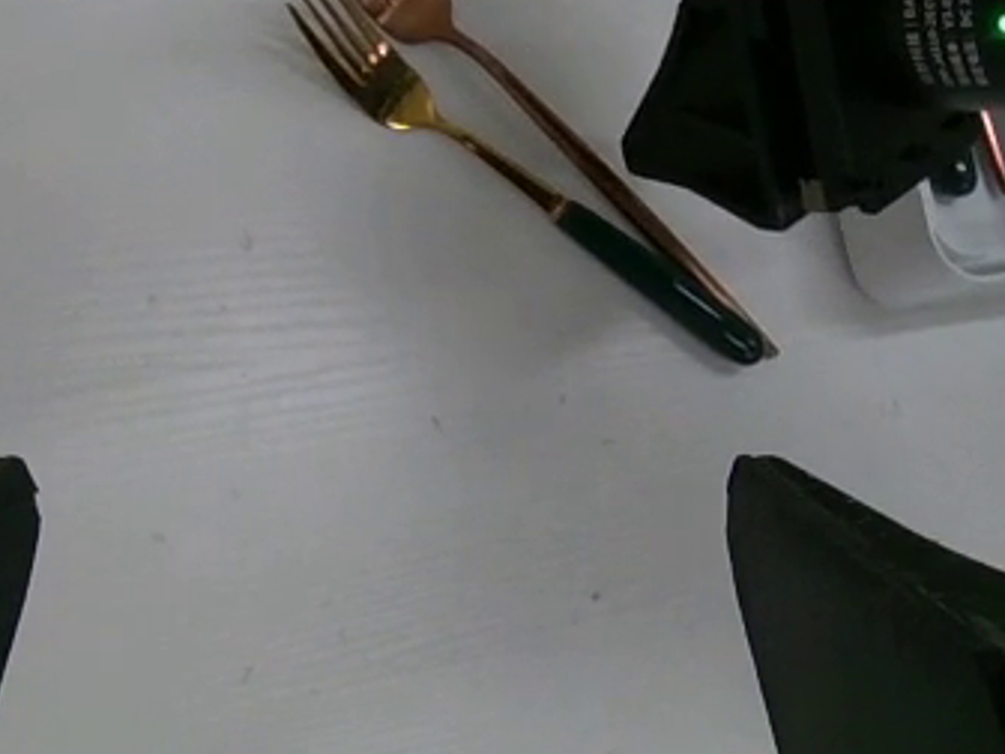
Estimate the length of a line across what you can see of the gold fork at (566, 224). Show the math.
Actual span ~ 18.1 cm
Opposite edges: (298, 3), (727, 358)
Span in pixels = sqrt((727 - 298)**2 + (358 - 3)**2) = 557 px
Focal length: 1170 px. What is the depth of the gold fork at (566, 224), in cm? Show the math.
Depth = focal length * actual span / span in pixels = 1170 * 18.1 / 557 = 38.0 cm
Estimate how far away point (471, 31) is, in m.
0.389
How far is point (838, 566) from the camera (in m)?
0.111
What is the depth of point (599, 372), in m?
0.379
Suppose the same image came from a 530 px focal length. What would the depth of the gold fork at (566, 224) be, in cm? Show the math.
Depth = focal length * actual span / span in pixels = 530 * 18.1 / 557 = 17.2 cm
